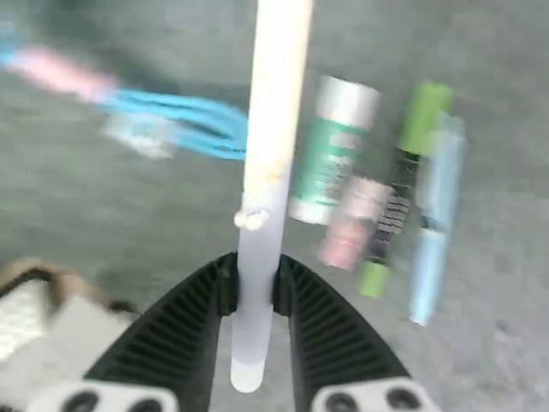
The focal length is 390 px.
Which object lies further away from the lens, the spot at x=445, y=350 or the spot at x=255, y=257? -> The spot at x=445, y=350
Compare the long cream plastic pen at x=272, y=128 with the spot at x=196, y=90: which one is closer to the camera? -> The long cream plastic pen at x=272, y=128
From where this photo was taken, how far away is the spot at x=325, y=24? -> 213 millimeters
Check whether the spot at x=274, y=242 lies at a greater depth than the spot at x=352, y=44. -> No
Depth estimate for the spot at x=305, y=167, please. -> 233 millimeters
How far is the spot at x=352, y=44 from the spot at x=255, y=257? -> 152 millimeters
